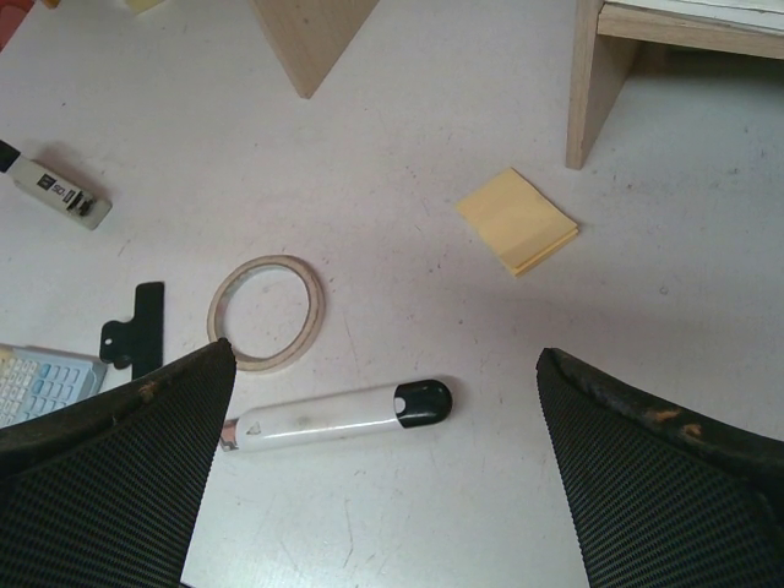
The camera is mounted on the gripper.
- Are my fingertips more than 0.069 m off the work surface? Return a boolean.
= true
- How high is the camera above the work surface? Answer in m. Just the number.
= 0.306
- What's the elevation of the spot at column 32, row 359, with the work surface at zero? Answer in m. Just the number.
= 0.017
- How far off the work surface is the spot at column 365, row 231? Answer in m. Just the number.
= 0.000
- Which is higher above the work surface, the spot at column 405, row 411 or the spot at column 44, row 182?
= spot at column 44, row 182
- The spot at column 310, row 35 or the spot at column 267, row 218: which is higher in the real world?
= spot at column 310, row 35
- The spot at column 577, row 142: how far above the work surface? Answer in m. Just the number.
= 0.030
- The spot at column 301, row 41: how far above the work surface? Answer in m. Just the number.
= 0.045
